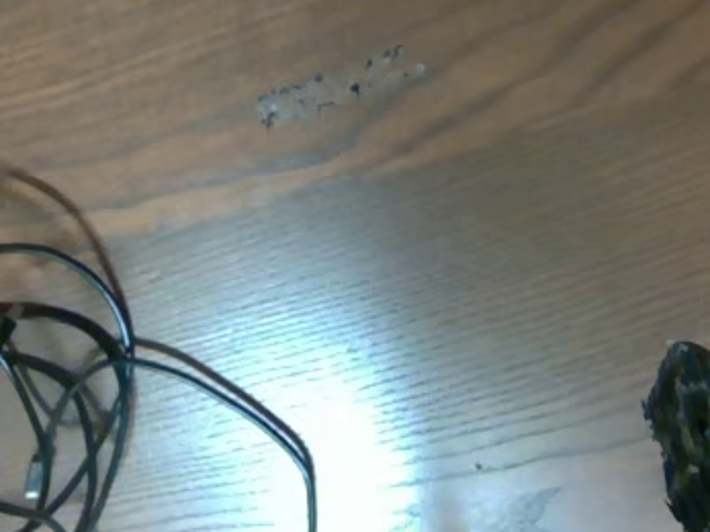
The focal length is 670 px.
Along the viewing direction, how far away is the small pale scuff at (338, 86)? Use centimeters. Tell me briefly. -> 31.3 centimetres, roughly.
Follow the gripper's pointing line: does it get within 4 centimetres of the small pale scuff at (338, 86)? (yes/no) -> Yes
